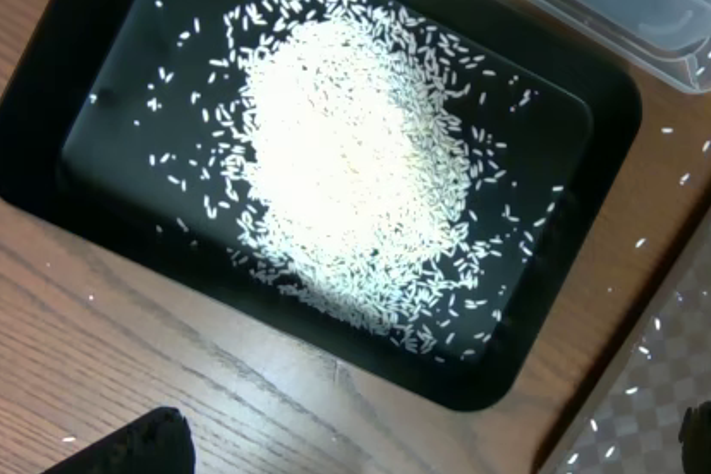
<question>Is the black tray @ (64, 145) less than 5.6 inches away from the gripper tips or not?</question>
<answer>no</answer>
